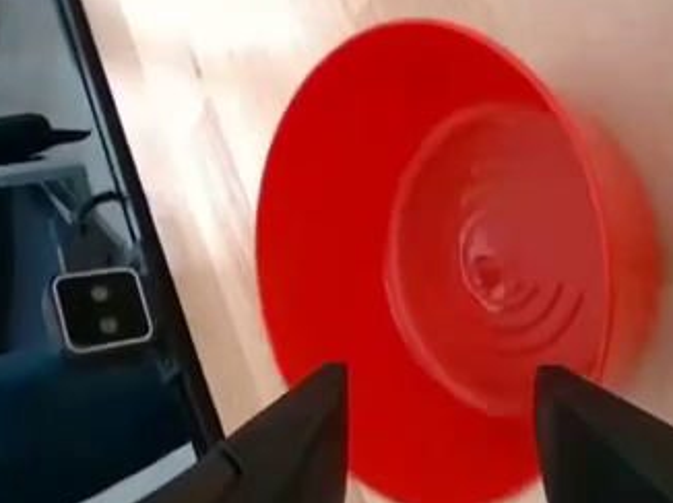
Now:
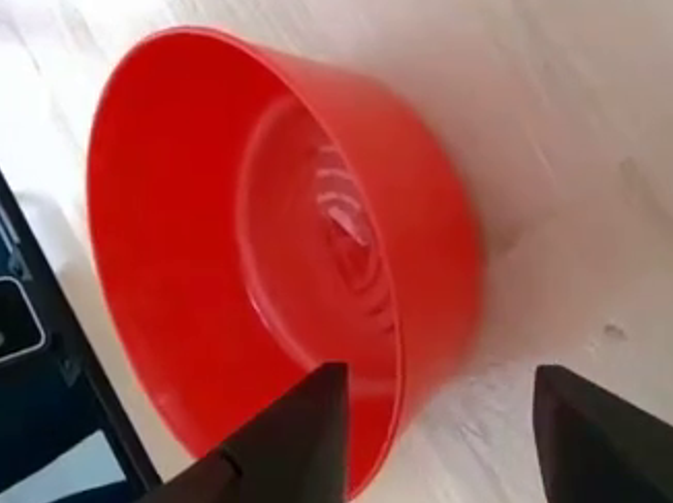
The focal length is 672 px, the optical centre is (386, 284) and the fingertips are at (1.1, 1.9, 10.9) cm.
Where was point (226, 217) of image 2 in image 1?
[381, 223]
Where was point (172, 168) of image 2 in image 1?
[344, 165]
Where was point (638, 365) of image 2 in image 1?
out of view
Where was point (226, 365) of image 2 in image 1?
[360, 372]
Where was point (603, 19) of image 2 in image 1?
out of view
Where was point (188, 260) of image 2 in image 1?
[340, 258]
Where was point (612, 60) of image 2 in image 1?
out of view
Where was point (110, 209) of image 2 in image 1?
[280, 195]
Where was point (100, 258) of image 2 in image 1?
[255, 251]
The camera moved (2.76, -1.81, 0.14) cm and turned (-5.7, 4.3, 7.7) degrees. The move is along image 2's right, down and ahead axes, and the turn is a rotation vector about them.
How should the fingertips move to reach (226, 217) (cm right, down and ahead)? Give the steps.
Match in image 1: (381, 223)
Lens distortion: small
With the camera's turn undone = (381, 223) rotated by (5.7, -4.3, -7.7) degrees = (317, 159)
Disparity in x = 317 - 226 = 91 px
Pixels from centre = 317 - 386 = -69 px
Depth = (focal length * move right - pixels from centre * move ahead) / disparity = (672 * 2.76 - (-69) * 0.14) / 91 = (1854.72 - (-9.66)) / 91 = 1864.38 / 91 = 20.5 cm
Right of the camera = (x - centre x) * depth / focal length = (226 - 386) * 20.5 / 672 = -4.9 cm
Down from the camera = (y - centre y) * depth / focal length = (217 - 284) * 20.5 / 672 = -2.0 cm
Offset = (right, down, depth) - fingertips = (-4.9, -2.0, 20.5) - (1.1, 1.9, 10.9) = (-6.0, -3.9, 9.6) cm
If I closed now, would that point be between the fingertips? no
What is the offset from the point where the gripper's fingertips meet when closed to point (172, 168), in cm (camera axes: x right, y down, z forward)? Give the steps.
Match in image 1: (344, 165)
Lens distortion: small
With the camera's turn undone = (344, 165) rotated by (5.7, -4.3, -7.7) degrees = (271, 104)
Disparity in x = 271 - 172 = 99 px
Pixels from centre = 271 - 386 = -115 px
Depth = (focal length * move right - pixels from centre * move ahead) / disparity = (672 * 2.76 - (-115) * 0.14) / 99 = (1854.72 - (-16.1)) / 99 = 1870.82 / 99 = 18.9 cm
Right of the camera = (x - centre x) * depth / focal length = (172 - 386) * 18.9 / 672 = -6.0 cm
Down from the camera = (y - centre y) * depth / focal length = (168 - 284) * 18.9 / 672 = -3.3 cm
Offset = (right, down, depth) - fingertips = (-6.0, -3.3, 18.9) - (1.1, 1.9, 10.9) = (-7.1, -5.2, 8.0) cm
If I closed now, would that point be between the fingertips? no
